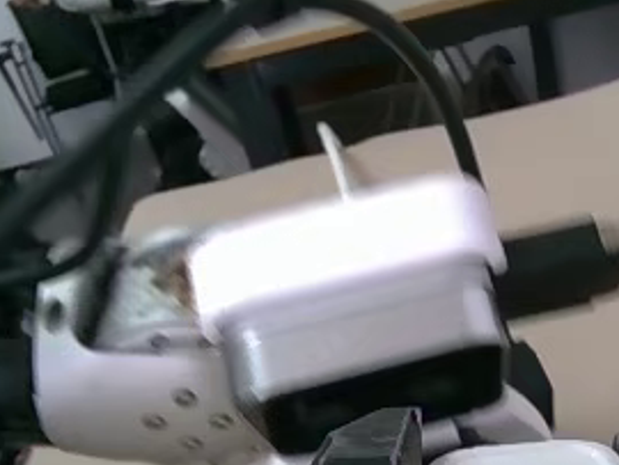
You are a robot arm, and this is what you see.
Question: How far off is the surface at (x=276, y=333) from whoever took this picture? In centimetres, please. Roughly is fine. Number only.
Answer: 13

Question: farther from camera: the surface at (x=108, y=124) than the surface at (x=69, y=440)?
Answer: no

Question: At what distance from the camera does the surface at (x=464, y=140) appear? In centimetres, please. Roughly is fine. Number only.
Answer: 22

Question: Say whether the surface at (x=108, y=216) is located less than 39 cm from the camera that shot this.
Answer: yes

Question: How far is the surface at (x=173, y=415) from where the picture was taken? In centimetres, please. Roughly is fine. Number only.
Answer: 24

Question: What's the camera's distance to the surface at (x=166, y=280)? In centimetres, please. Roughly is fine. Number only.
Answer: 24

